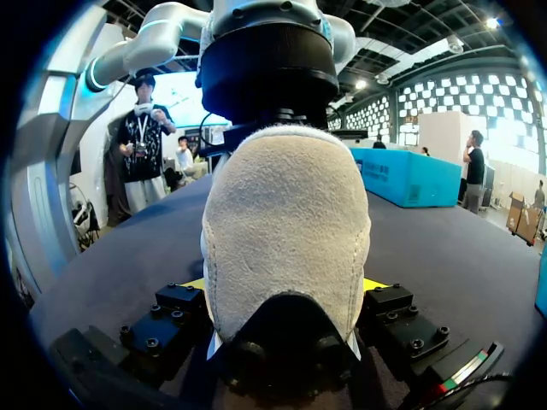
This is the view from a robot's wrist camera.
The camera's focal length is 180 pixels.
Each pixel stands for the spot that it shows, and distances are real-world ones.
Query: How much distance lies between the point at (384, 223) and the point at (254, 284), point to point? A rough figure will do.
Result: Best guess: 31 cm.
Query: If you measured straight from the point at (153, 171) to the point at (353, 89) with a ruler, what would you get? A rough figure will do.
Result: roughly 742 cm
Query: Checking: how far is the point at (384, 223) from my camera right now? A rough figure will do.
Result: I'd say 29 cm.
